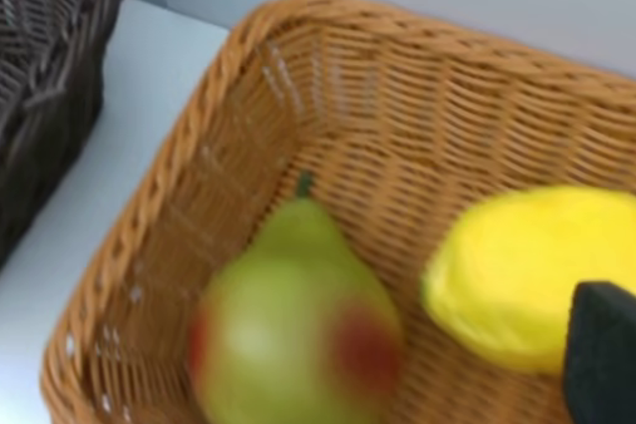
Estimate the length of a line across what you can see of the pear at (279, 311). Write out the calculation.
True size: about 6.5 cm
Opposite edges: (197, 311), (397, 311)
Size in the image = 397 - 197 = 200 px
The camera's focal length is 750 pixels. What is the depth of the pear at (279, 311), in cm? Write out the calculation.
Depth = focal length * true size / size in the image = 750 * 6.5 / 200 = 24.4 cm
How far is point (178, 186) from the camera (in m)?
0.275
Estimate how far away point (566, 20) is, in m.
0.270
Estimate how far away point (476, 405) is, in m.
0.274
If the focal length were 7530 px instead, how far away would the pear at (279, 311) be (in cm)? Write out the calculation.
Depth = focal length * true size / size in the image = 7530 * 6.5 / 200 = 244.7 cm
